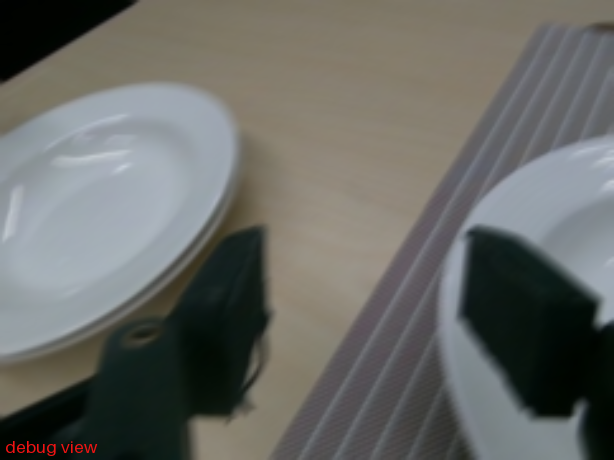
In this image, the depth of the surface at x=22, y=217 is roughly 0.296 m.
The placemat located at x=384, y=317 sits 0.205 m from the camera.
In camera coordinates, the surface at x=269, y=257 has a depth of 0.245 m.
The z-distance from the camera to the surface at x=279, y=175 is 0.289 m.
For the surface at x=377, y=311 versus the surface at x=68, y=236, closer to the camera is the surface at x=377, y=311.
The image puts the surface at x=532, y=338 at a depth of 0.069 m.
